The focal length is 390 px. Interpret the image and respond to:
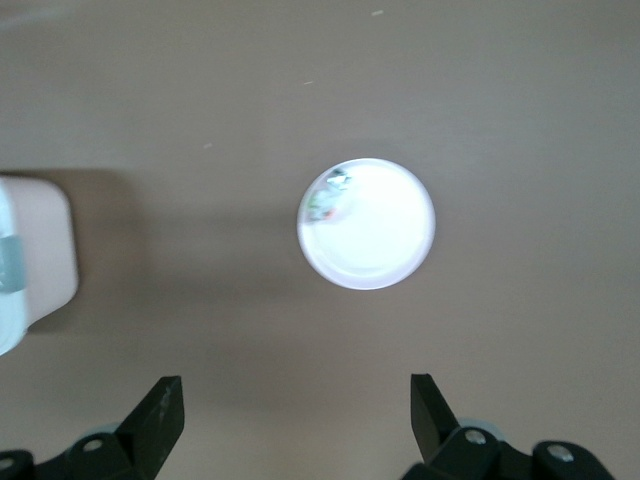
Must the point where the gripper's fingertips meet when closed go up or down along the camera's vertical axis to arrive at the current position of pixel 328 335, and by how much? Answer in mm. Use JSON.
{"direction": "down", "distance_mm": 82}

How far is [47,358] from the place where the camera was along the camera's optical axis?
62.4 cm

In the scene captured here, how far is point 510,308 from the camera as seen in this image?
55.8 centimetres

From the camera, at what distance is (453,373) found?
0.579 metres

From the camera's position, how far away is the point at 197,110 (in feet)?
1.796

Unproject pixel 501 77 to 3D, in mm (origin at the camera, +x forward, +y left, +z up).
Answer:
(513, -239, 219)

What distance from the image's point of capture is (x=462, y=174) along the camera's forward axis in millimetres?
535

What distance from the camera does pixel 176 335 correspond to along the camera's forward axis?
60.2 centimetres

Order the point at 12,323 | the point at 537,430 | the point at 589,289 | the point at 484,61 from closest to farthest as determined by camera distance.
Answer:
the point at 12,323 → the point at 484,61 → the point at 589,289 → the point at 537,430

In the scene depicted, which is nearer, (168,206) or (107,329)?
(168,206)

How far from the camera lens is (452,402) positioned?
23.07 inches

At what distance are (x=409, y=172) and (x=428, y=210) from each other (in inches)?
2.34

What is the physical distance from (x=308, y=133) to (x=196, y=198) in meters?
0.189

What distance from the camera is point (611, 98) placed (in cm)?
50.7

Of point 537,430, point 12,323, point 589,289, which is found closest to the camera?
point 12,323

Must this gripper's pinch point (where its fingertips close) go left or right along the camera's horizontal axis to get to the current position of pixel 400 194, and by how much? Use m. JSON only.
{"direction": "right", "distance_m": 0.119}

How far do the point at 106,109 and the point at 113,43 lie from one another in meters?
0.091

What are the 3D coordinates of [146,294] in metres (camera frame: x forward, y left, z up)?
(0.595, 0.271, -0.082)

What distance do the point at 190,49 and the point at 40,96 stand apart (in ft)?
0.775

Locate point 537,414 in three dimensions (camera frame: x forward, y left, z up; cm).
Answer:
(57.9, -32.5, -26.2)

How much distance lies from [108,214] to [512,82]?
23.84 inches

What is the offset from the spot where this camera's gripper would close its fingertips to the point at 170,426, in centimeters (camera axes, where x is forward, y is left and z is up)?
(-2.6, 4.4, -0.7)

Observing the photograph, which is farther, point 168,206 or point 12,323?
point 168,206

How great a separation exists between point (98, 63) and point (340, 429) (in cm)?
65.4

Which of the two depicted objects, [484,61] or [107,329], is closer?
[484,61]

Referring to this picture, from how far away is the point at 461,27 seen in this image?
50.7cm

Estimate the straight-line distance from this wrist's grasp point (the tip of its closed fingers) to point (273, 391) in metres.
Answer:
0.478
